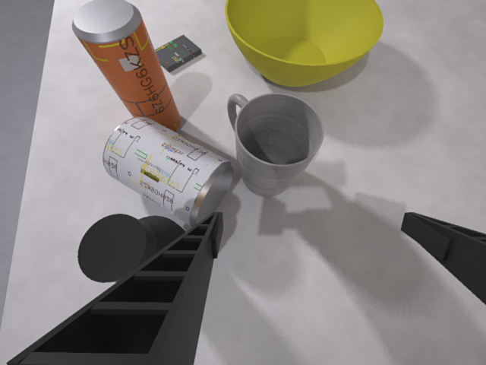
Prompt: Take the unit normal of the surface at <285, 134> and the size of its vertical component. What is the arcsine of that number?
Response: 4 deg

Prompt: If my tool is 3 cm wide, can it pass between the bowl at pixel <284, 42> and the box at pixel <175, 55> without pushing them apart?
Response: yes

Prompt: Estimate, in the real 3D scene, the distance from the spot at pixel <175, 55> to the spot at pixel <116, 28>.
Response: 19 cm

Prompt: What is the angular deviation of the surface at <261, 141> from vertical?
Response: 7 deg

